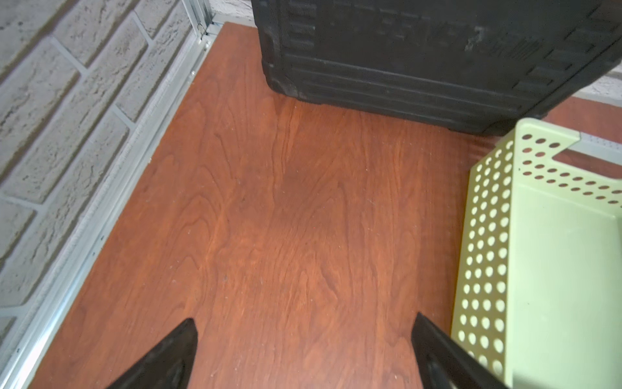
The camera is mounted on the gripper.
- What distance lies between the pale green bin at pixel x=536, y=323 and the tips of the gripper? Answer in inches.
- 12 inches.
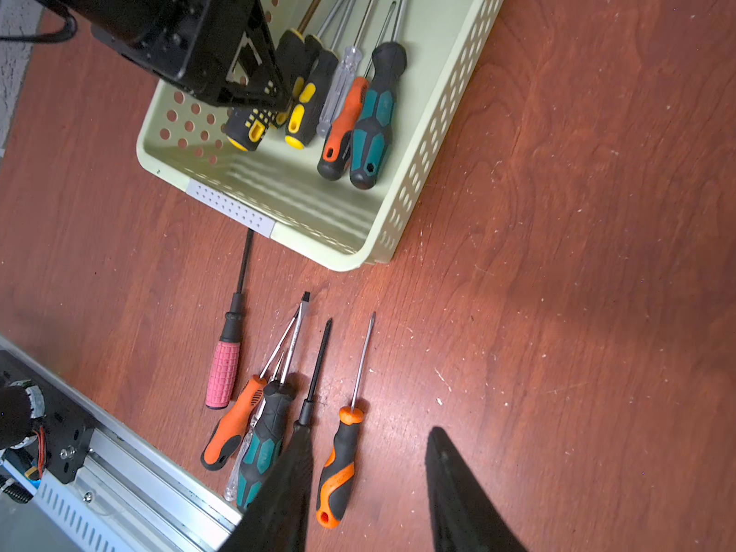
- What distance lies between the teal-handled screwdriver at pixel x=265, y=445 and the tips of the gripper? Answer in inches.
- 8 inches.
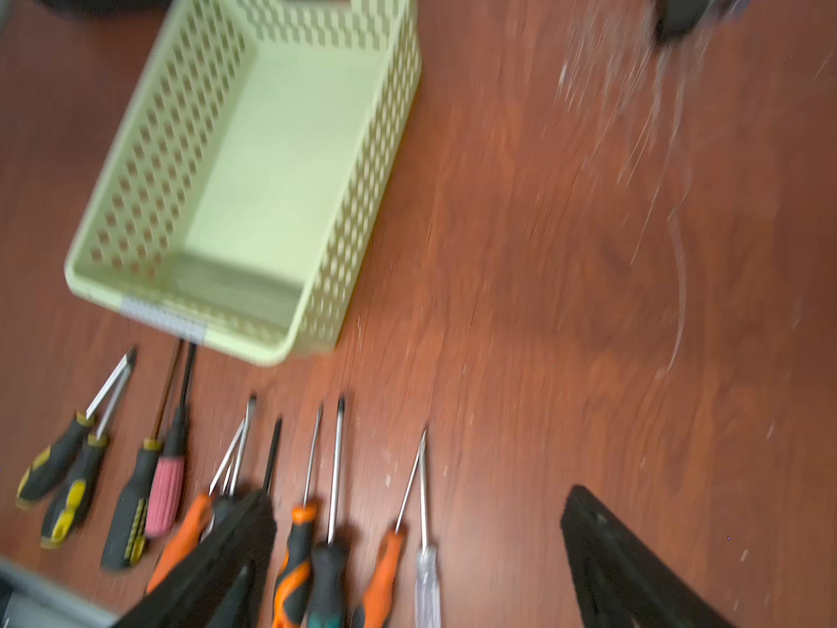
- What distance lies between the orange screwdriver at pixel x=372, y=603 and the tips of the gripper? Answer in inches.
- 9 inches.
